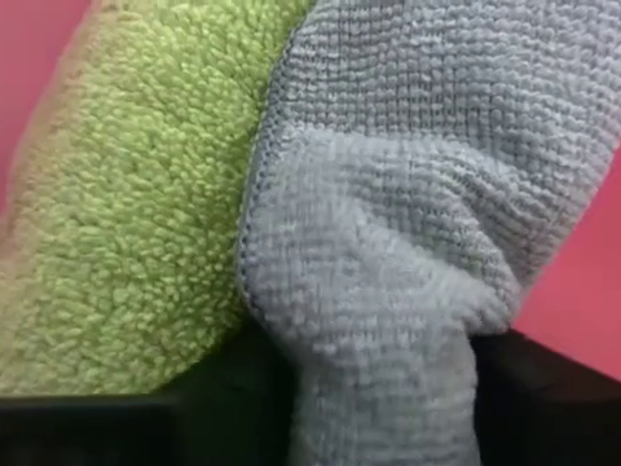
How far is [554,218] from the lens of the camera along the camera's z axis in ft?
0.248

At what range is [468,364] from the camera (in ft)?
0.234

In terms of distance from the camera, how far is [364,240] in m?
0.074

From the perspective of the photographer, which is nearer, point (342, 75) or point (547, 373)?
point (547, 373)

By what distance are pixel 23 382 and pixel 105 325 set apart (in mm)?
19

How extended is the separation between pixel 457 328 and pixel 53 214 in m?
0.078

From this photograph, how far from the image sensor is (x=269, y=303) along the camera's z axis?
7.6 centimetres

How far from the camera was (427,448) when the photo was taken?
6.7cm

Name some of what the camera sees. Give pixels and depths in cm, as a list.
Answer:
- pink bin (594, 285): 13.1 cm
- knitted grey towel (440, 221): 7.4 cm
- fluffy green towel (127, 221): 8.1 cm

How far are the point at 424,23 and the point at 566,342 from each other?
4.23 inches

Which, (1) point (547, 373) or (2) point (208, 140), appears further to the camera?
(2) point (208, 140)

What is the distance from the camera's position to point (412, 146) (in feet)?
0.256

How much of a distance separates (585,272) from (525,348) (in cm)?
8.1

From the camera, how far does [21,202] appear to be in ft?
0.282

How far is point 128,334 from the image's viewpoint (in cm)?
8.0

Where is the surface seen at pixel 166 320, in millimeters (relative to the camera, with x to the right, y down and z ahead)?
(-27, 17, 82)

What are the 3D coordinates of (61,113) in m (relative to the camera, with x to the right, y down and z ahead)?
(-0.049, -0.024, 0.086)
